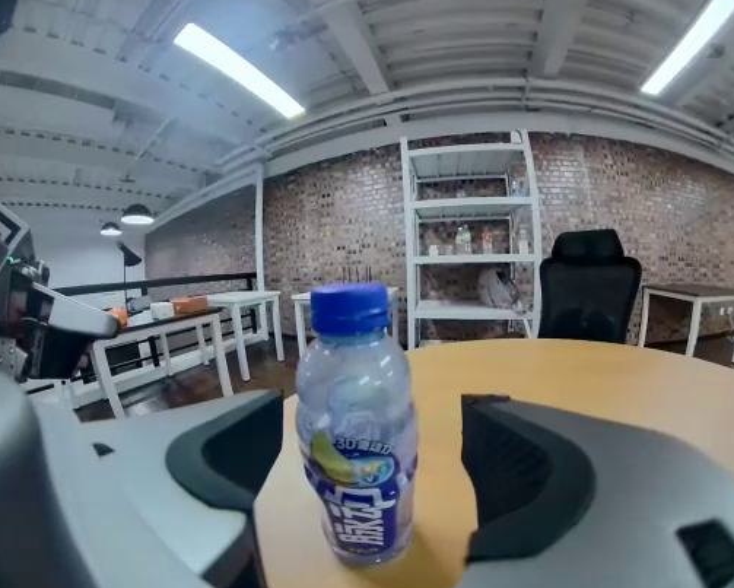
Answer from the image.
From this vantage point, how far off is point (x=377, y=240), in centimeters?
Roughly 226.9 cm.
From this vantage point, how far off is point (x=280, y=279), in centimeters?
Roughly 278.9 cm.
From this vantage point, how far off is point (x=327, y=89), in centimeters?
Roughly 177.3 cm.
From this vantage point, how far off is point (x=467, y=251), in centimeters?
Roughly 151.4 cm.
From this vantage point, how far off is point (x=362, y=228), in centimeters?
Roughly 230.9 cm.
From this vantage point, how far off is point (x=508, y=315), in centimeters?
Roughly 138.6 cm.
